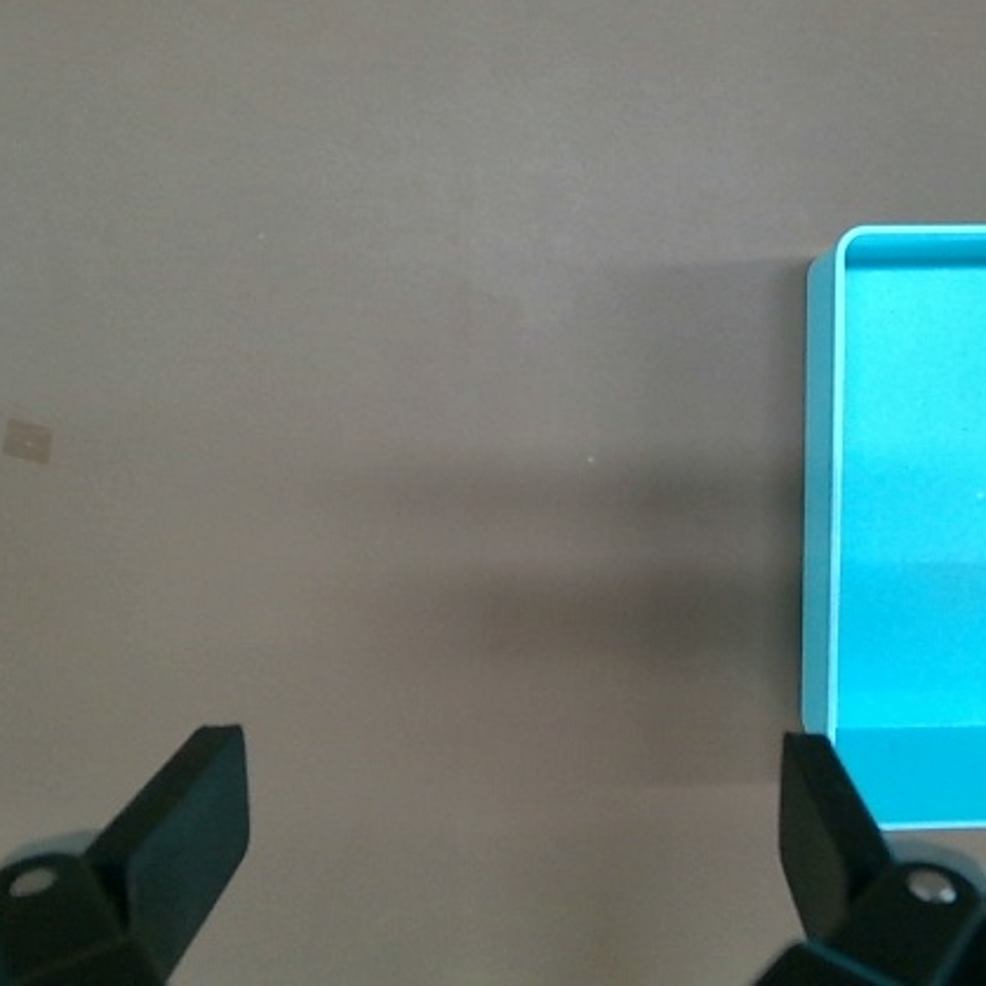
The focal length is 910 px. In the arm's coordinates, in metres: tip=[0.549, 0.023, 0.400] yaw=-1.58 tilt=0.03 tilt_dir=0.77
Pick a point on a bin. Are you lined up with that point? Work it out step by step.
Bin: pixel (824, 493)
Spot straight below the gripper: (573, 459)
Offset right in the picture ≈ 0.140 m
Offset up in the picture ≈ -0.011 m
Picture right, in the arm's axes = (cos(yaw), sin(yaw)) = (cos(-1.58), sin(-1.58)) = (-0.009, -1.000)
Picture up, in the arm's axes = (-sin(yaw), cos(yaw)) = (1.000, -0.009)
Move = offset right × picture right + offset up × picture up = 0.140 × (-0.009, -1.000) + (-0.011) × (1.000, -0.009) = (-0.012, -0.140) m
New position = tip + move = (0.549, 0.023) + (-0.012, -0.140) = (0.537, -0.117) m
Length of the move = √((-0.012)² + (-0.140)²) = 0.141 m
Lined up (within 0.02 m)? 0.141 ≥ 0.02, so no
